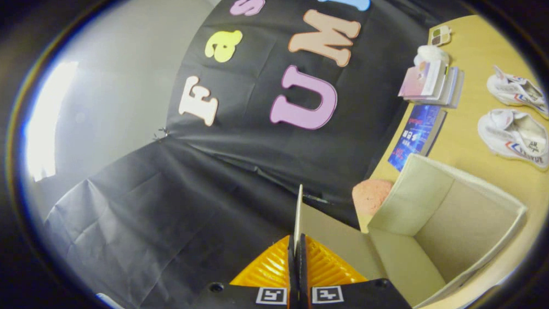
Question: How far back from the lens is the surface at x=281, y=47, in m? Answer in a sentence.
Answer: The surface at x=281, y=47 sits 0.754 m from the camera.

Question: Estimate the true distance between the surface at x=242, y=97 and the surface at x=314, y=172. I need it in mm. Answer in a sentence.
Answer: As the crow flies, the surface at x=242, y=97 to the surface at x=314, y=172 is 595 mm.

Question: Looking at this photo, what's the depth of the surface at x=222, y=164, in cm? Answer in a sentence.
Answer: From the lens, the surface at x=222, y=164 is about 97.8 cm away.

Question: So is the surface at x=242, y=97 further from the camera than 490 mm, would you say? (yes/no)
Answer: yes

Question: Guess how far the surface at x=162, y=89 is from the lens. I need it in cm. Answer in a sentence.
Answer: The surface at x=162, y=89 lies at roughly 102.1 cm from the camera.

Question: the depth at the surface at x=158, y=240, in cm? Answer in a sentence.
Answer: From the lens, the surface at x=158, y=240 is about 49.1 cm away.

